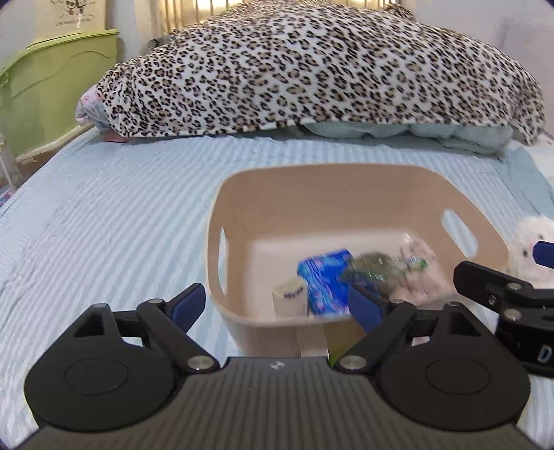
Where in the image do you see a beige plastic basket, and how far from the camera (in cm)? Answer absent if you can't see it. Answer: (346,187), 33 cm
